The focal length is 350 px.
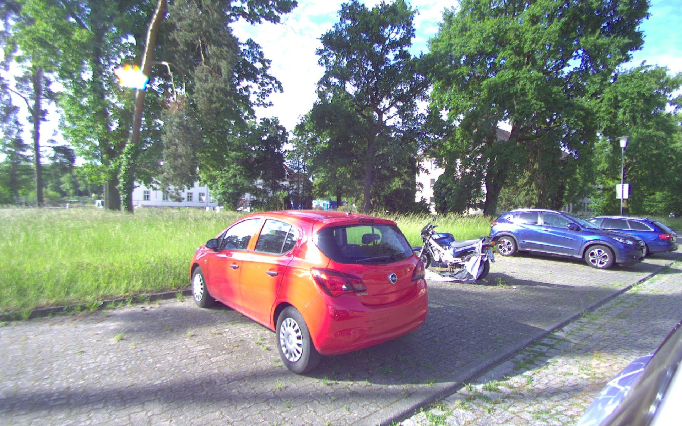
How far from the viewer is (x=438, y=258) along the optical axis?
810 cm

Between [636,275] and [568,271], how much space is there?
1.57 metres

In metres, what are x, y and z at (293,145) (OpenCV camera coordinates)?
(-6.36, -8.94, 51.88)

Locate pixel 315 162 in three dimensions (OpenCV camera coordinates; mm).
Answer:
(-1643, -3569, 27769)

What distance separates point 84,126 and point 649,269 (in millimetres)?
27795

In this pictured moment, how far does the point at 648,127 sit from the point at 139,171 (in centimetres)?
6418

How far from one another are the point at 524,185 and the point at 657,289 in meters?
46.0

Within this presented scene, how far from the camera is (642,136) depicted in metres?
49.5

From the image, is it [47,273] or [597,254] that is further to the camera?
[597,254]

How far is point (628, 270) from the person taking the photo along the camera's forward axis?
31.4 ft

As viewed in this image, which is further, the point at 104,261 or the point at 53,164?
the point at 53,164

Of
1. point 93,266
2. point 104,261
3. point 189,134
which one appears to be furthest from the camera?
point 189,134

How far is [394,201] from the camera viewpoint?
37033mm

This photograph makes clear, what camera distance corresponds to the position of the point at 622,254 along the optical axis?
9.68m

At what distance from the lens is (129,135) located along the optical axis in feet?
70.5

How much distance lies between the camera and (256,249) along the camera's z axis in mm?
4089

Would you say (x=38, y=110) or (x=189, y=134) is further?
(x=38, y=110)

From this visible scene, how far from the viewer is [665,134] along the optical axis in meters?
49.3

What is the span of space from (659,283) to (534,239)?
11.4 ft

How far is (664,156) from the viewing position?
160ft

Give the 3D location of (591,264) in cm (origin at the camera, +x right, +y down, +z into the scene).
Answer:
(742, 156, 1027)

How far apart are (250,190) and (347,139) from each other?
23980 mm

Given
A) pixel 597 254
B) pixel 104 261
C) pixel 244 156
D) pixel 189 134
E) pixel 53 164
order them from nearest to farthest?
1. pixel 104 261
2. pixel 597 254
3. pixel 189 134
4. pixel 53 164
5. pixel 244 156
